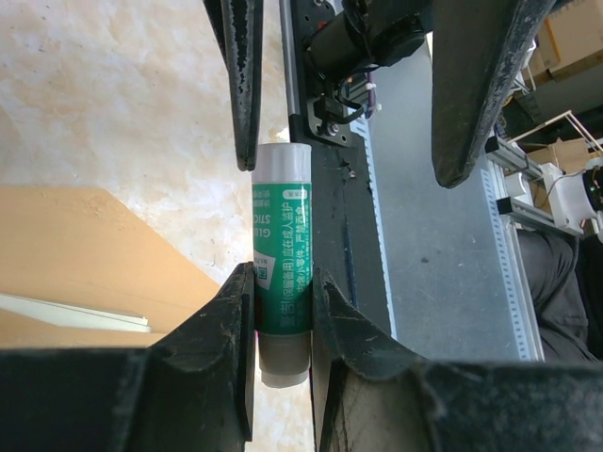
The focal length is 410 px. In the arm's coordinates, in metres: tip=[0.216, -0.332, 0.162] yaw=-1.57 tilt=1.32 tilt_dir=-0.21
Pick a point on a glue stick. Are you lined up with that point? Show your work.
Glue stick: pixel (281, 174)
Going straight down, the gripper lands at: (134, 322)
Offset right in the picture ≈ -0.023 m (measured parallel to the ground, though from here the point appears right of the landing spot)
Offset up in the picture ≈ 0.023 m
Picture right, in the arm's axes = (cos(yaw), sin(yaw)) = (cos(-1.57), sin(-1.57)) = (0.001, -1.000)
Picture up, in the arm's axes = (-sin(yaw), cos(yaw)) = (1.000, 0.001)
Move = offset right × picture right + offset up × picture up = -0.023 × (0.001, -1.000) + 0.023 × (1.000, 0.001) = (0.023, 0.023) m
Goal = tip + move = (0.216, -0.332) + (0.023, 0.023) = (0.239, -0.309) m
Length of the move = √(0.023² + 0.023²) = 0.033 m
Lined up (within 0.02 m)? 0.033 ≥ 0.02, so no
